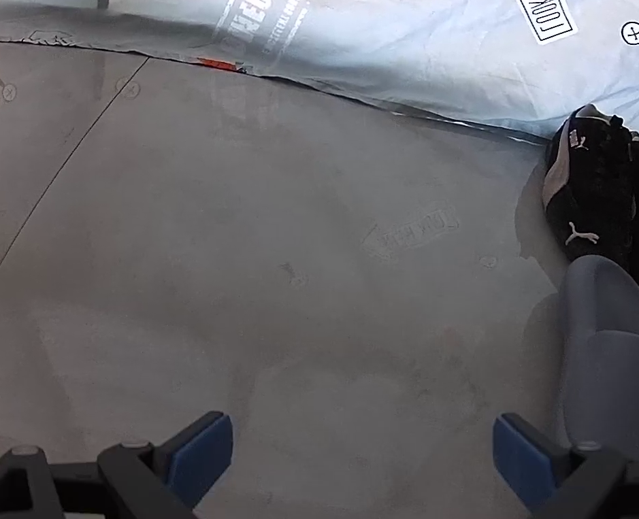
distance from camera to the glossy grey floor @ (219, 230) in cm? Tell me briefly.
34.1 cm, roughly.
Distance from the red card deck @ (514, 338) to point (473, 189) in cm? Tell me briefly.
I don't see a red card deck.
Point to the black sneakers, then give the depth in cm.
(608, 203), 42.5 cm
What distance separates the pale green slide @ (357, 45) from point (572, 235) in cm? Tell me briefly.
There isn't a pale green slide in this view.
